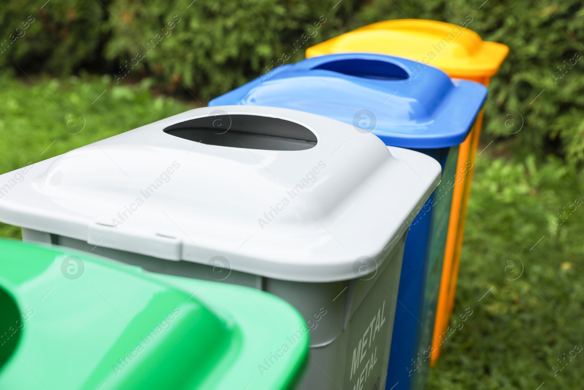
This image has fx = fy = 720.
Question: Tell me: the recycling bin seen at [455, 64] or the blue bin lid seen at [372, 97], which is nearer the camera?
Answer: the blue bin lid

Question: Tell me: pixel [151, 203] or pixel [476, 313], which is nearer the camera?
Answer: pixel [151, 203]

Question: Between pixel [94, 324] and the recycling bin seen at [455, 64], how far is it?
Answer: about 89.0 centimeters

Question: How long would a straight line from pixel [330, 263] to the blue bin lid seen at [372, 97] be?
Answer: about 39.1 centimeters

